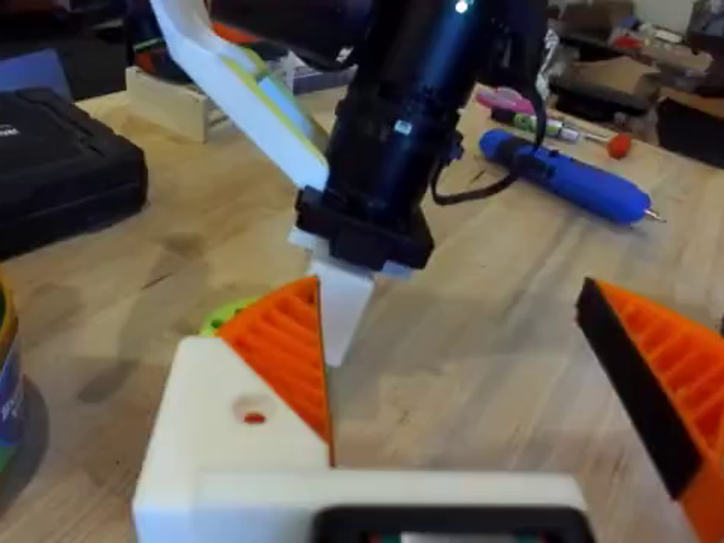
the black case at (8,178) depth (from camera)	393 mm
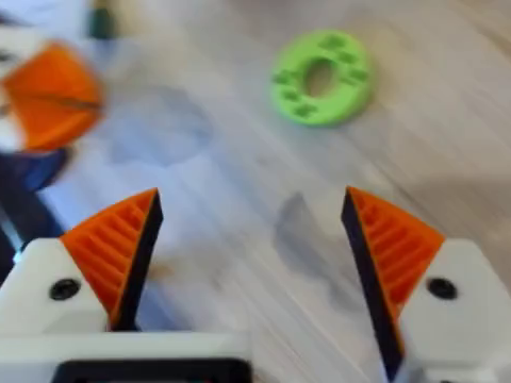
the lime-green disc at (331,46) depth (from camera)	355 mm
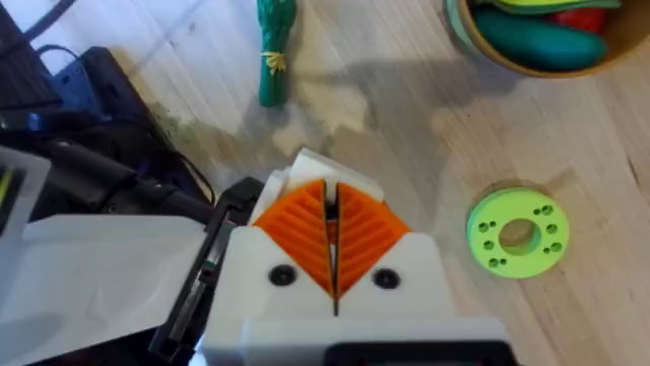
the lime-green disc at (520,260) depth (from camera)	354 mm
